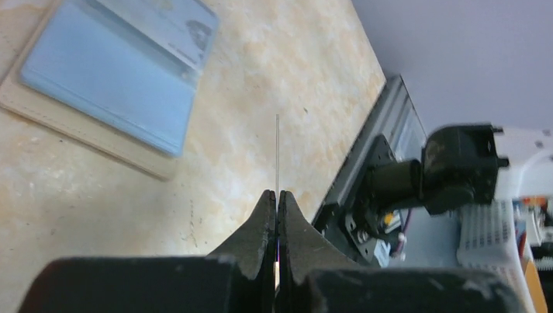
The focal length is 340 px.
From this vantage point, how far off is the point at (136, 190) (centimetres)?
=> 20.9 cm
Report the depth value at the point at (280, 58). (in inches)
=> 14.3 in
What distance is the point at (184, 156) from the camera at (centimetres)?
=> 24.2 cm
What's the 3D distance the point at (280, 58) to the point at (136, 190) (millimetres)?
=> 220 mm
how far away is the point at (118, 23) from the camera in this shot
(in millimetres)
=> 213 mm
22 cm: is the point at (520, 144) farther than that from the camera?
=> yes
